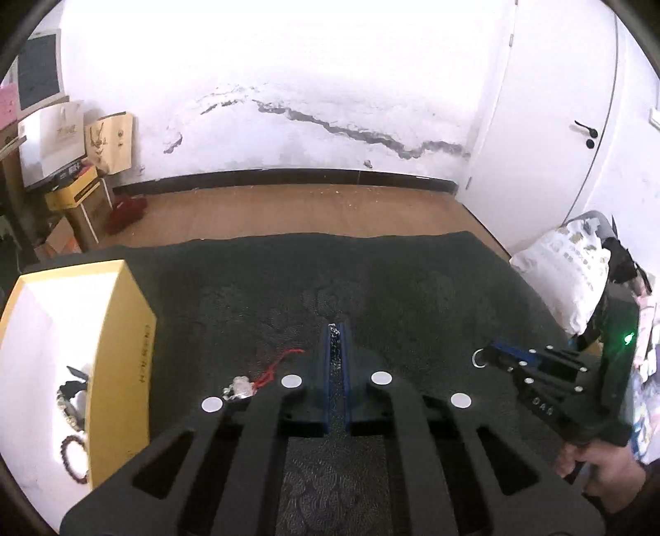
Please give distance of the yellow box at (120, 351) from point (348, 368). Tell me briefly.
About 22.8 cm apart.

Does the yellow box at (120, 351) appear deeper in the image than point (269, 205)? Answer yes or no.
no

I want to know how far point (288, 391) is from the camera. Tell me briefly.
About 7.5 cm from the camera.

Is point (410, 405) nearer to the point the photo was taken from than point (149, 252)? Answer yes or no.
yes

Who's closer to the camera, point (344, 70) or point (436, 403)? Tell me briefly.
Point (436, 403) is closer to the camera.

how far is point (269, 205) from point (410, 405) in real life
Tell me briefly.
Just about 137.1 cm.

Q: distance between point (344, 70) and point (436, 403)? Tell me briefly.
Approximately 152.8 cm.

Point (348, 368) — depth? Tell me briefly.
It's about 8.4 cm away.

